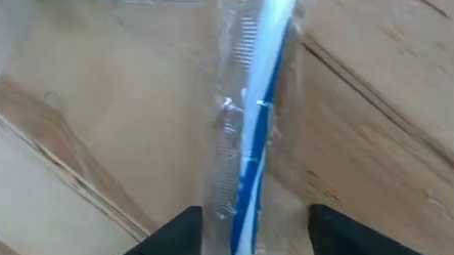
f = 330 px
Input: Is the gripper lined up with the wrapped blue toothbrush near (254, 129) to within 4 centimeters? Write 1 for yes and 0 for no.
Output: 1
